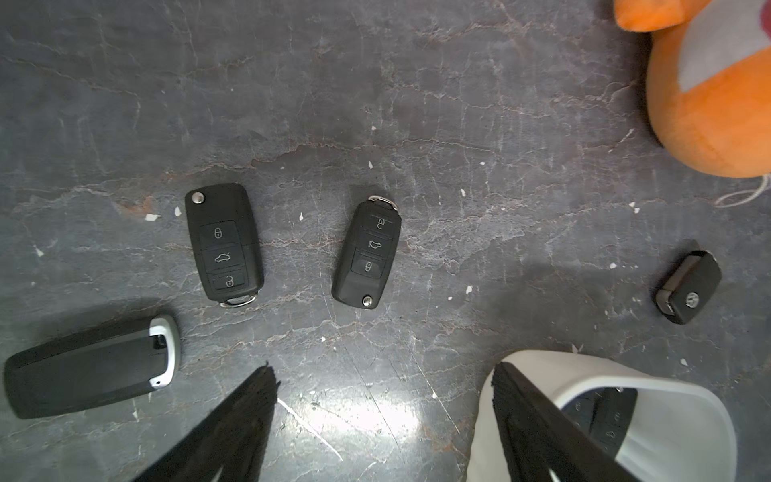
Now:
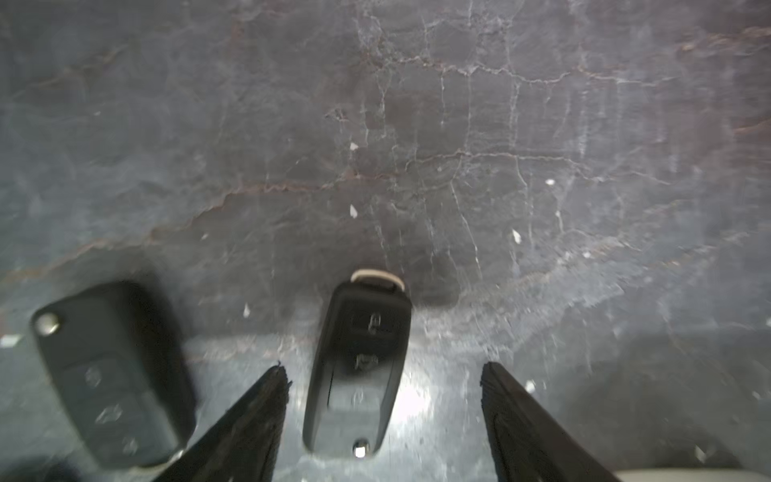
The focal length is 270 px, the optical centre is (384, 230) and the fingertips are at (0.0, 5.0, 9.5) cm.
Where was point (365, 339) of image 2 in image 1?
[375, 232]
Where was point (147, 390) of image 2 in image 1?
[246, 246]
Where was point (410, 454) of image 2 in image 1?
[393, 326]
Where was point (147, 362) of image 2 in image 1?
[247, 230]
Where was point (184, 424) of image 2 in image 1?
[260, 276]
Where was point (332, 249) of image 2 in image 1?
[356, 185]
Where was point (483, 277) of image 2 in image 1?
[443, 214]
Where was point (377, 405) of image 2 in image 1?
[378, 274]
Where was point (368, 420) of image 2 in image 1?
[372, 283]
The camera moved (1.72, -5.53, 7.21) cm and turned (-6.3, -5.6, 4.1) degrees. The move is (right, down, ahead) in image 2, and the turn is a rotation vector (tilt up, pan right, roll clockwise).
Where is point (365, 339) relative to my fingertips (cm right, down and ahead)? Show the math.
Match in image 1: (375, 232)
Lens distortion: small
Without the rotation = (375, 232) rotated by (6.3, 5.6, -4.1) degrees = (401, 202)
Disparity in y = 202 − 339 = -137 px
Pixels from centre = 202 − 230 = -28 px
Depth = (focal length × move down − pixels from centre × move ahead) / disparity = (270 × (-5.53) − (-28) × 7.21) / (-137) = (-1493.1 − (-201.88)) / (-137) = -1291.22 / (-137) = 9.4 cm
Right of the camera ≈ -0.7 cm
Down from the camera ≈ 3.6 cm
Offset = (right, down, depth) − fingertips = (-0.7, 3.6, 9.4) − (0.0, 5.0, 9.5) = (-0.7, -1.4, -0.1) cm
Between the fingers? maybe
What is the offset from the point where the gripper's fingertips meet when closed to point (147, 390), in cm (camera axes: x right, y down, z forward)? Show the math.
Match in image 1: (246, 246)
Lens distortion: small
Without the rotation = (246, 246) rotated by (6.3, 5.6, -4.1) degrees = (278, 225)
Disparity in y = 225 − 390 = -165 px
Pixels from centre = 225 − 230 = -5 px
Depth = (focal length × move down − pixels from centre × move ahead) / disparity = (270 × (-5.53) − (-5) × 7.21) / (-165) = (-1493.1 − (-36.05)) / (-165) = -1457.05 / (-165) = 8.8 cm
Right of the camera ≈ -7.8 cm
Down from the camera ≈ 4.9 cm
Offset = (right, down, depth) − fingertips = (-7.8, 4.9, 8.8) − (0.0, 5.0, 9.5) = (-7.8, -0.1, -0.7) cm
Between the fingers? no
